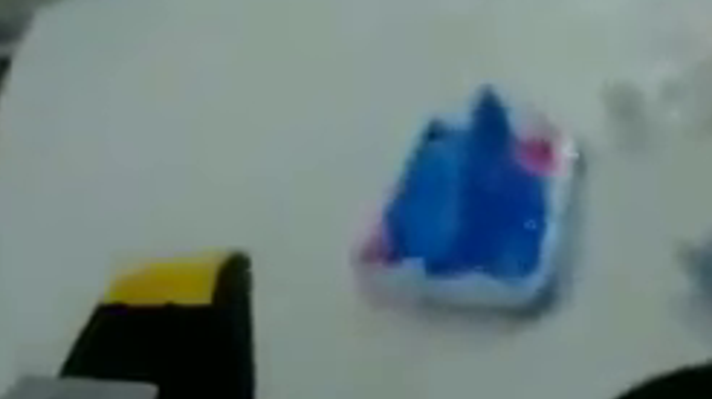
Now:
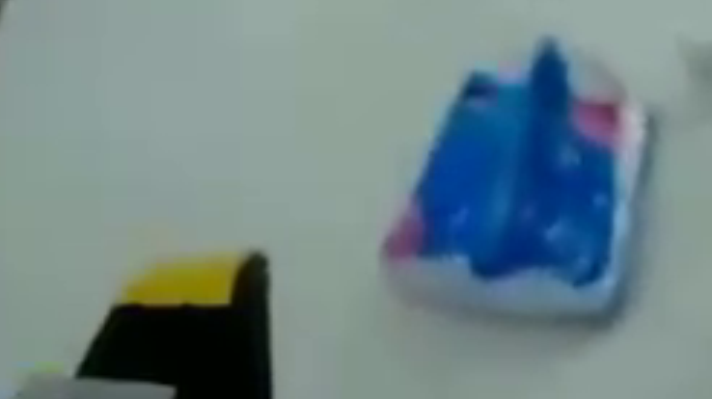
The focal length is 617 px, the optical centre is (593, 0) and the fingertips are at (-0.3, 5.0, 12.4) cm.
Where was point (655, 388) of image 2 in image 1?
[575, 366]
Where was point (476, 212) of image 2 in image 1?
[431, 229]
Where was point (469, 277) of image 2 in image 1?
[424, 278]
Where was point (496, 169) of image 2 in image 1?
[446, 194]
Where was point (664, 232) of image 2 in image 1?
[586, 240]
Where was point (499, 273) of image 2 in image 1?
[449, 275]
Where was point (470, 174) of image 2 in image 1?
[428, 200]
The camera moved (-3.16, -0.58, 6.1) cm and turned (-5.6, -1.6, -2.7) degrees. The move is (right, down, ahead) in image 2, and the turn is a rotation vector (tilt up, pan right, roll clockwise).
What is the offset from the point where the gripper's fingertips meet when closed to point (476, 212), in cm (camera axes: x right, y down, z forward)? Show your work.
Same point in image 1: (431, 229)
Lens distortion: too large to triangulate
Estimated depth ≈ 23.6 cm
Right of the camera ≈ -4.7 cm
Down from the camera ≈ 8.6 cm
Offset = (right, down, depth) - fingertips = (-4.7, 8.6, 23.6) - (-0.3, 5.0, 12.4) = (-4.4, 3.6, 11.2) cm
If I closed now, would that point be between the fingertips? no
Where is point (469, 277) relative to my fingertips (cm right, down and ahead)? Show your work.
Same point in image 1: (424, 278)
Lens distortion: too large to triangulate
Estimated depth ≈ 21.0 cm
Right of the camera ≈ -4.6 cm
Down from the camera ≈ 10.3 cm
Offset = (right, down, depth) - fingertips = (-4.6, 10.3, 21.0) - (-0.3, 5.0, 12.4) = (-4.3, 5.3, 8.6) cm
If I closed now, would that point be between the fingertips? no
